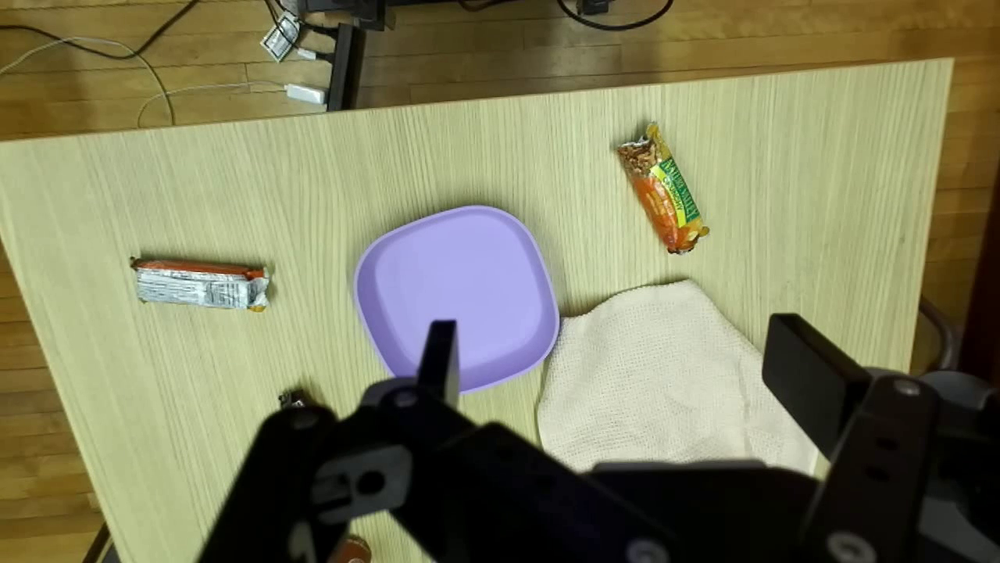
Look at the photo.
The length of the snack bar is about 119 millimeters.
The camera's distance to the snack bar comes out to 531 millimeters.
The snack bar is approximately 44 millimeters in width.
